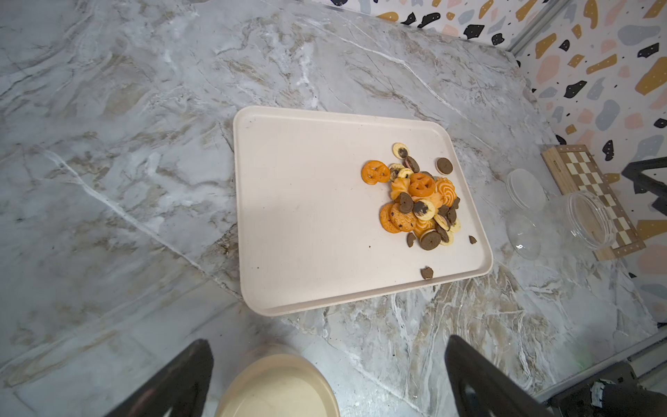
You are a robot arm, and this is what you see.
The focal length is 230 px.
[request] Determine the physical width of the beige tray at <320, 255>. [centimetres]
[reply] 26.8 cm
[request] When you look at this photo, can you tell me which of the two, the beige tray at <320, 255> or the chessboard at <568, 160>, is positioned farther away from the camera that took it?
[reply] the chessboard
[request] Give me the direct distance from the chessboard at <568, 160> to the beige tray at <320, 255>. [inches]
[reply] 23.3 in
